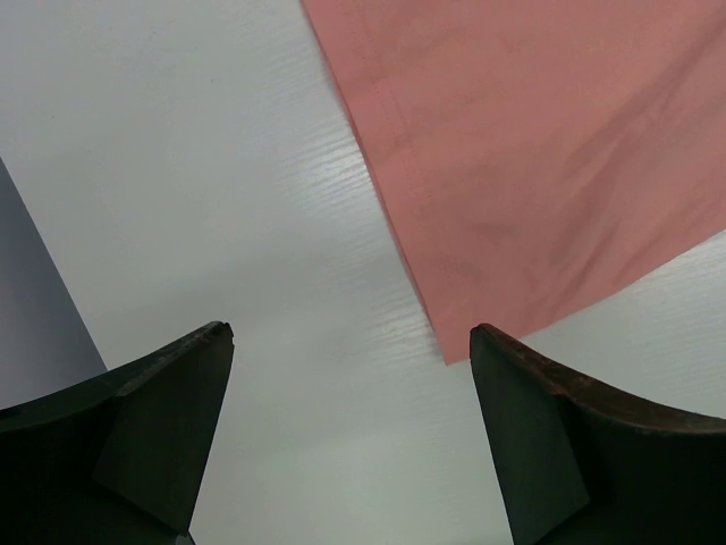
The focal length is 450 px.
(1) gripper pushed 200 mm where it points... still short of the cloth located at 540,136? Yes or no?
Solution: no
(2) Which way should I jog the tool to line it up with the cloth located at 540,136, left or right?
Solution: right
